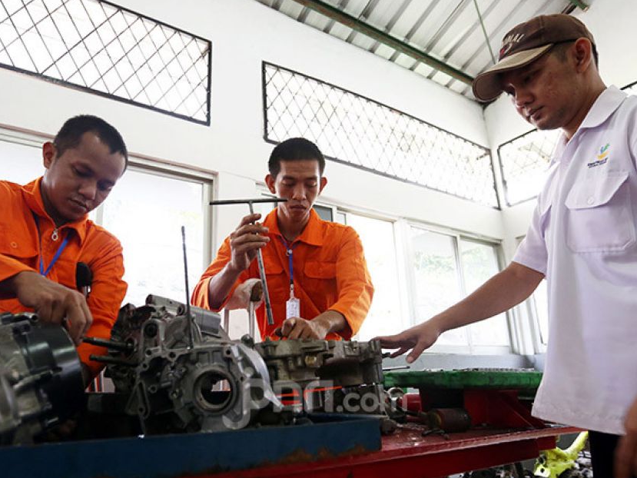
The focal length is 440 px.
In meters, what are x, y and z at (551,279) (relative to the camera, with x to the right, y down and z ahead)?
(0.54, 0.09, 1.04)

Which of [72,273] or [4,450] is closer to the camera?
[4,450]

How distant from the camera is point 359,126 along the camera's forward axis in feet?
15.9

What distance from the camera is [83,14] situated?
3276mm

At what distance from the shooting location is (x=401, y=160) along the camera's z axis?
5.17m

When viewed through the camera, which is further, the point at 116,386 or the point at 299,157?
the point at 299,157

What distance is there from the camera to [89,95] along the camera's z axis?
3.11 m

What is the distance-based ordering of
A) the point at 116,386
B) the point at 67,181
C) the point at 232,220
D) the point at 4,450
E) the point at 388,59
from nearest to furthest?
the point at 4,450 < the point at 116,386 < the point at 67,181 < the point at 232,220 < the point at 388,59

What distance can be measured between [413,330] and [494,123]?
5.76m

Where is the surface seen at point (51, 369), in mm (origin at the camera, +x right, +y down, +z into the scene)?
(-428, 209, 680)

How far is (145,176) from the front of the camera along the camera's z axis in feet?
10.7

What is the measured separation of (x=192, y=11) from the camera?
3.86 meters

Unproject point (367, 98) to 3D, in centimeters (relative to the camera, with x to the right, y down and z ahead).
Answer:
(55, -159, 500)

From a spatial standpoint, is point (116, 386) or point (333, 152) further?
point (333, 152)

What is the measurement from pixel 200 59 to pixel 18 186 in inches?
114

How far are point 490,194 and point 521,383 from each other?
5.36m

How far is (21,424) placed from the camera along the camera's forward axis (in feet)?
1.89

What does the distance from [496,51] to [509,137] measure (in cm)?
117

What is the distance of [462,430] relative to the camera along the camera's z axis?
3.61 feet

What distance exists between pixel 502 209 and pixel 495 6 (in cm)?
251

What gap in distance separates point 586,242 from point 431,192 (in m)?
4.44

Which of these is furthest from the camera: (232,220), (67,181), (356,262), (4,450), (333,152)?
(333,152)

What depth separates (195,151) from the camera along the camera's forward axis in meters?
3.46
